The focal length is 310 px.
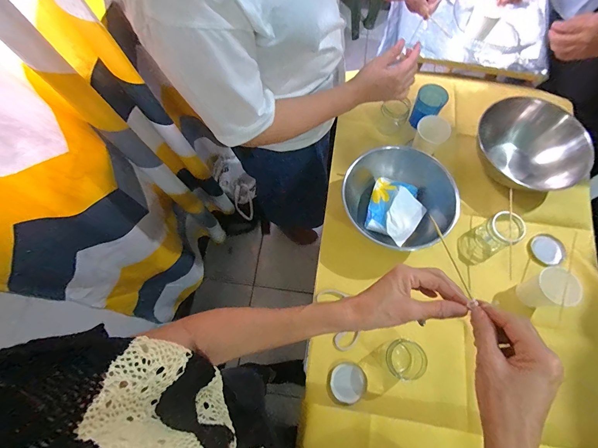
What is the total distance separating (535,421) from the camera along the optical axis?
0.247m

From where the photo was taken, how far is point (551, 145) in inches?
26.96

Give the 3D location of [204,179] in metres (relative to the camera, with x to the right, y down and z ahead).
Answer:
(-0.309, -0.147, 1.010)

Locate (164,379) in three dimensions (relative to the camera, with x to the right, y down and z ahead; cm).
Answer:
(-12.2, 14.2, 28.2)

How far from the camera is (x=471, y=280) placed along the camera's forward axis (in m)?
0.663

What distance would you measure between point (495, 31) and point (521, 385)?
992 mm

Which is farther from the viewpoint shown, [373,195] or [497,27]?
[497,27]

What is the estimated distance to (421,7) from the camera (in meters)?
0.526

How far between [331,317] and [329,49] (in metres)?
0.462

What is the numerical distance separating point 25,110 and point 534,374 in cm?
68.2

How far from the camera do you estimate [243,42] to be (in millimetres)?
432

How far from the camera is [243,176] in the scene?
1331 millimetres

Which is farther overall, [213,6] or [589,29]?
[589,29]

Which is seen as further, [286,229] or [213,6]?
[286,229]

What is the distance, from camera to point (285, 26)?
17.63 inches

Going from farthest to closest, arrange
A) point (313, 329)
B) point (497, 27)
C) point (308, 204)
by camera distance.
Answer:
point (308, 204), point (497, 27), point (313, 329)

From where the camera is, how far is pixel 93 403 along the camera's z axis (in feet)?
0.675

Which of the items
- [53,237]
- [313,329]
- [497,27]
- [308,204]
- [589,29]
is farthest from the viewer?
[308,204]

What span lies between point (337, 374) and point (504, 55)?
0.917 m

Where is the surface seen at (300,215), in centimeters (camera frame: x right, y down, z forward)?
(0.6, -3.7, 138.8)

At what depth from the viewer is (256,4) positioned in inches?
15.99

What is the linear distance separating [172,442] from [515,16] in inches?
48.85

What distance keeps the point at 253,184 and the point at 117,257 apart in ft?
2.402
